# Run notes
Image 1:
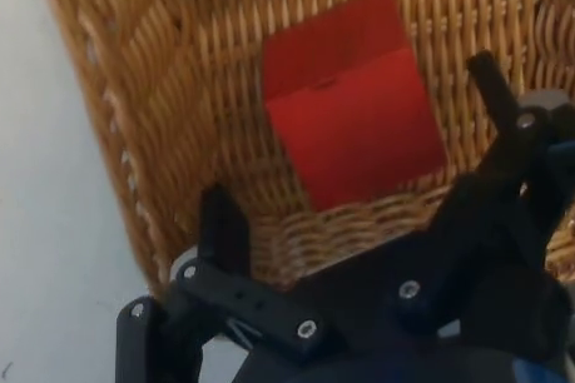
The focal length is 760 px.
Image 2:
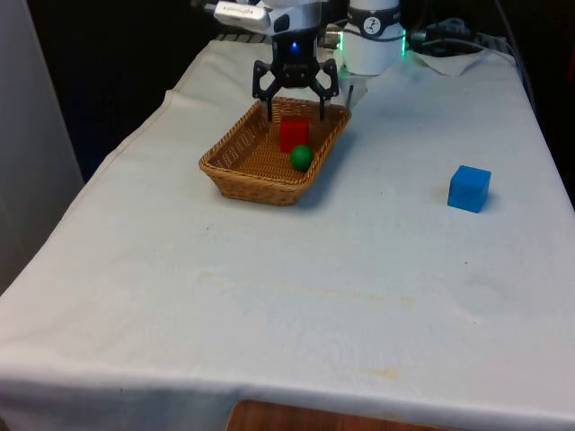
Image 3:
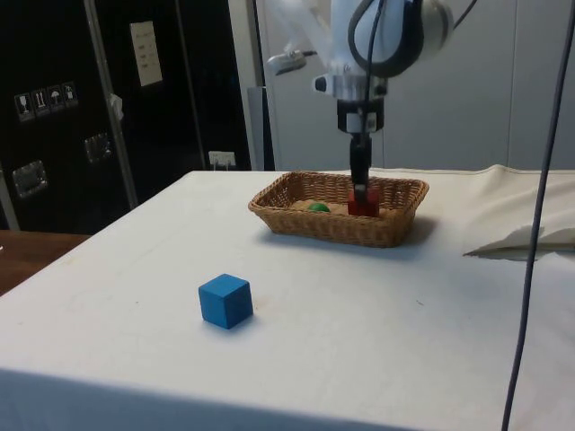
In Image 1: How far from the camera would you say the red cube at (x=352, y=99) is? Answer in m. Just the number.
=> 0.242
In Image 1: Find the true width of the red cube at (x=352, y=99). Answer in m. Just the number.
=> 0.050
